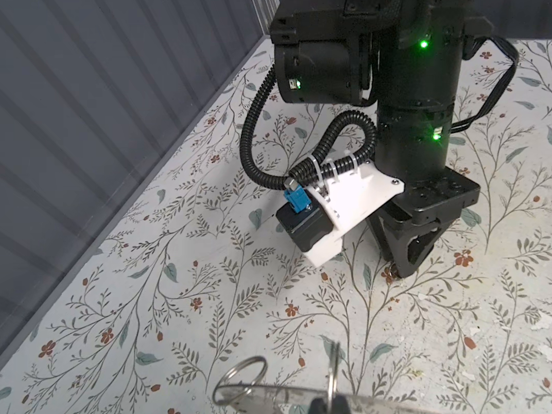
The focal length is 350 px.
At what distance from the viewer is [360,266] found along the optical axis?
35.8 cm

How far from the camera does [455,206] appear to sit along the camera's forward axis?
0.801ft

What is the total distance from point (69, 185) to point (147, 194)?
9.4cm

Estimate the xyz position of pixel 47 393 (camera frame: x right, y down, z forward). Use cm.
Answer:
(-23.7, 18.6, 40.1)

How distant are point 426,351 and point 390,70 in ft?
0.724

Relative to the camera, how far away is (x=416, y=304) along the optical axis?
0.314 metres

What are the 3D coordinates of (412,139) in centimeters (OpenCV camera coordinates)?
(9.9, -4.5, 24.0)

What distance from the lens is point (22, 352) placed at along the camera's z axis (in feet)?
1.465

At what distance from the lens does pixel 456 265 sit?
32.1cm

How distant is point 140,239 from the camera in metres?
0.497

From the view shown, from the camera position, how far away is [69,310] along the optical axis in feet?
1.516

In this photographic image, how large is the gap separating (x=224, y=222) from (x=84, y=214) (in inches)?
8.62

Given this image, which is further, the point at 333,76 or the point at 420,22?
the point at 333,76

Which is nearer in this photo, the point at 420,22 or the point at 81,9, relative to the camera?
the point at 420,22

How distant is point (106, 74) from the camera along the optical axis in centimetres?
53.0

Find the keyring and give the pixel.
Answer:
(331,377)

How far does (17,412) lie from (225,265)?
9.87 inches

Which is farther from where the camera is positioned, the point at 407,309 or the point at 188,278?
the point at 188,278
